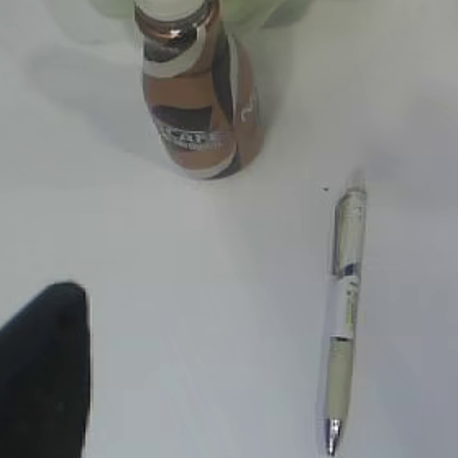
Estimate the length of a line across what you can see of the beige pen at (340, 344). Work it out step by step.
Real span ≈ 14.7 cm
Edges: (332, 457), (353, 177)
Apparent span = sqrt((353 - 332)^2 + (457 - 177)^2) = 281 px
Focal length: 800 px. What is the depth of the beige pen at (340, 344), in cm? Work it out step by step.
Distance from the camera = focal length * real span / apparent span = 800 * 14.7 / 281 = 41.9 cm
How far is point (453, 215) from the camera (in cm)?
44.5
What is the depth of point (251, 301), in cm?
43.1
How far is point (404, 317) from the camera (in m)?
0.422
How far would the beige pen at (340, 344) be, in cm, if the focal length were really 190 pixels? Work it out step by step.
Distance from the camera = focal length * real span / apparent span = 190 * 14.7 / 281 = 9.9 cm
